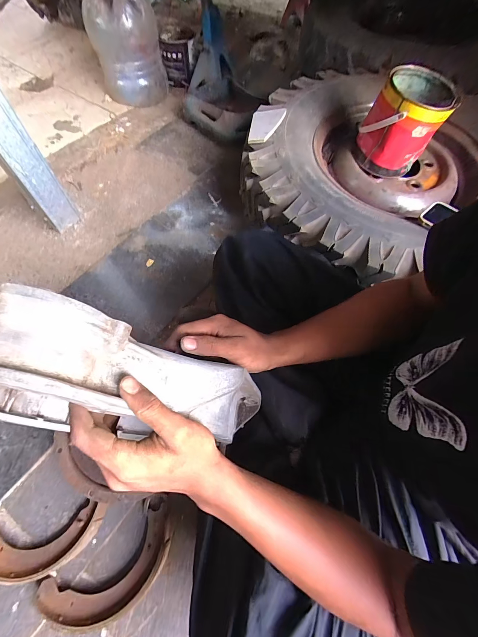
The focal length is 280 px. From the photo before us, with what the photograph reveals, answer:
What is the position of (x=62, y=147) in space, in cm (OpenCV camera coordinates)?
(-62.6, -60.7, 99.4)

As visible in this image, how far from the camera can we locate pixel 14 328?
19.6cm

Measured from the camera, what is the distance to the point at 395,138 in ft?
1.917

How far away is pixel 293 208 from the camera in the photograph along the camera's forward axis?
58.0 centimetres

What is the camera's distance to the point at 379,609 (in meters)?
0.266

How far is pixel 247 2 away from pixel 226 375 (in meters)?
2.327

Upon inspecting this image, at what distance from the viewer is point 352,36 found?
31.73 inches

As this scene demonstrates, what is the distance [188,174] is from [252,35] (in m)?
1.013

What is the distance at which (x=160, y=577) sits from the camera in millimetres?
474

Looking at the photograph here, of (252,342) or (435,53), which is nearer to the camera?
(252,342)

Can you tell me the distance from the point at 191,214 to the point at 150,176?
23.6 centimetres

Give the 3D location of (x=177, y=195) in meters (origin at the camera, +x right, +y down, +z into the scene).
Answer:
(-0.200, -0.398, 0.904)

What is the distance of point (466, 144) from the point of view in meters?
0.656

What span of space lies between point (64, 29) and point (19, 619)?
7.199 ft

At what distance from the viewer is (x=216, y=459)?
0.263 meters

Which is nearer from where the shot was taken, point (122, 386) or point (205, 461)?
point (122, 386)

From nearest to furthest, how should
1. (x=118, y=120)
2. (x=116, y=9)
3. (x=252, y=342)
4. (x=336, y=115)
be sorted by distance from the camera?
1. (x=252, y=342)
2. (x=336, y=115)
3. (x=116, y=9)
4. (x=118, y=120)

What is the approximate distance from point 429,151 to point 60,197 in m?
0.940

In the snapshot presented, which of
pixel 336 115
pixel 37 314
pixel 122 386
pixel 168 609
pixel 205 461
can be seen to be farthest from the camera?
pixel 336 115

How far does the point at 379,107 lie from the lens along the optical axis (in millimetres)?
572

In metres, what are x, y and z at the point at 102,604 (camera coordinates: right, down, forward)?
(-0.221, 0.462, 0.453)

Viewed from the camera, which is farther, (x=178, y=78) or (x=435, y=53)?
(x=178, y=78)

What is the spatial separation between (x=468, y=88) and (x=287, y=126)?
24.69 inches
